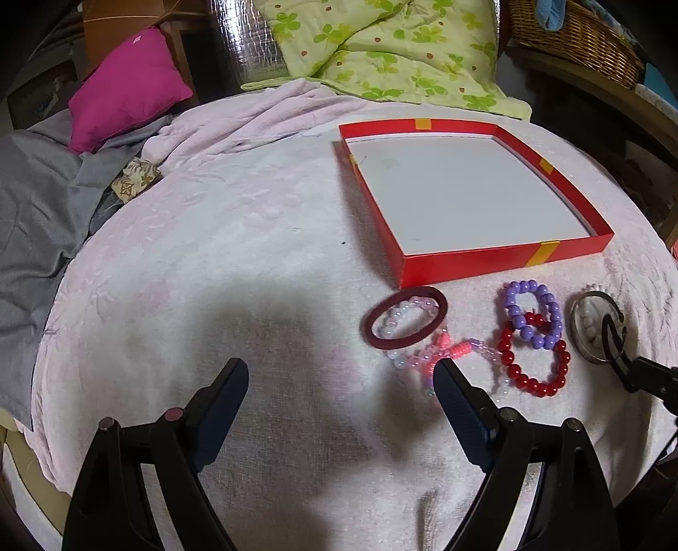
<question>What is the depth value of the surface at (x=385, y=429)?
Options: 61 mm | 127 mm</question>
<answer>127 mm</answer>
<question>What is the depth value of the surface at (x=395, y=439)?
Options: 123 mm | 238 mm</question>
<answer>123 mm</answer>
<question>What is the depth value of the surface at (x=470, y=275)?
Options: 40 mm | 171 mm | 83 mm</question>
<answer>171 mm</answer>
